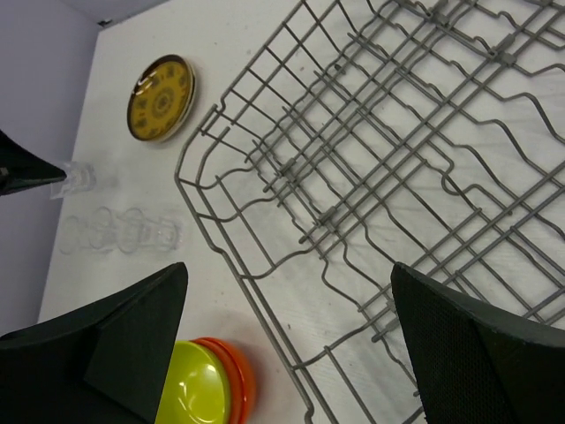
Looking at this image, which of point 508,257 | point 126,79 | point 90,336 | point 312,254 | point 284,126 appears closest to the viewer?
point 90,336

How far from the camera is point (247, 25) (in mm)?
520

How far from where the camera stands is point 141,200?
1.904ft

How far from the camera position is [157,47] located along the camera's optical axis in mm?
640

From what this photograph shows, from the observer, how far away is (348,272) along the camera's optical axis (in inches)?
14.48

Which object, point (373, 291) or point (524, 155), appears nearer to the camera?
point (524, 155)

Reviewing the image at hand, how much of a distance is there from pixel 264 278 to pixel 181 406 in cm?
17.0

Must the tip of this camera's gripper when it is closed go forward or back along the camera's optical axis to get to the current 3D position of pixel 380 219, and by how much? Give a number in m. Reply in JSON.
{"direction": "forward", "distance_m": 0.209}

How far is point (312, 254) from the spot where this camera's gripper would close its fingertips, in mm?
248

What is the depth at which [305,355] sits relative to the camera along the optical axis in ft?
1.239

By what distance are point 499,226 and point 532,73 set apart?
5.50 inches

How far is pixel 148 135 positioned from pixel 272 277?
1.090 ft

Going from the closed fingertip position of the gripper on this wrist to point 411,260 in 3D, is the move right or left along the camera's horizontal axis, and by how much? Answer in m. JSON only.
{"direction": "right", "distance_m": 0.119}

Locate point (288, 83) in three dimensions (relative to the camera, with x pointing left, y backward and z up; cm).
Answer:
(0.2, -45.7, 17.7)

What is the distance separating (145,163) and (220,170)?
0.180 m

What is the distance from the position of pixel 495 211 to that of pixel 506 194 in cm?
1.7

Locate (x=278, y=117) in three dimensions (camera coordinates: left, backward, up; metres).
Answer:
(0.014, -0.454, 0.130)

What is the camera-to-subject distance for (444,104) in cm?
34.3

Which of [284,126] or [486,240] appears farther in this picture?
[284,126]

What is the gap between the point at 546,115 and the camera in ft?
0.940

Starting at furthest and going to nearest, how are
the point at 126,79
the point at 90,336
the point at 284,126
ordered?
the point at 126,79, the point at 284,126, the point at 90,336

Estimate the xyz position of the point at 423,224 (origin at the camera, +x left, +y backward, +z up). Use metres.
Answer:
(-0.129, -0.335, -0.007)

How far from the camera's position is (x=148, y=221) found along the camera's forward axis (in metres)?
0.562

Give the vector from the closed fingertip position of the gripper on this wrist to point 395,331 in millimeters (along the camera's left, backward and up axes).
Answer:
(-103, -181, -91)

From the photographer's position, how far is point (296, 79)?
451 mm

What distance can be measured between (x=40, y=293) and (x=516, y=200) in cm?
86.9

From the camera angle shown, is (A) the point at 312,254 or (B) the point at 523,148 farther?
(A) the point at 312,254
